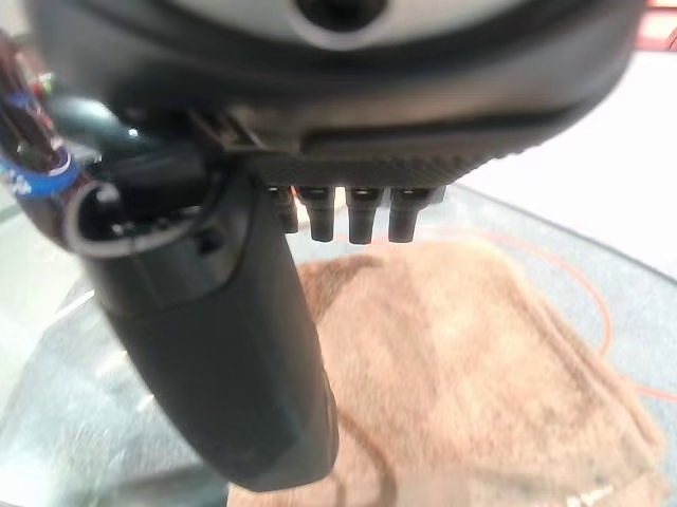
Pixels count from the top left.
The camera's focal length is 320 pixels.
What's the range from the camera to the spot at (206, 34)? ~40 mm
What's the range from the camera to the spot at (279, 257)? ~62 mm
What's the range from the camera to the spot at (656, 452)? ~142 mm
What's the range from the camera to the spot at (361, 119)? ~49 mm
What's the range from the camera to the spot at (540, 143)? ~55 mm
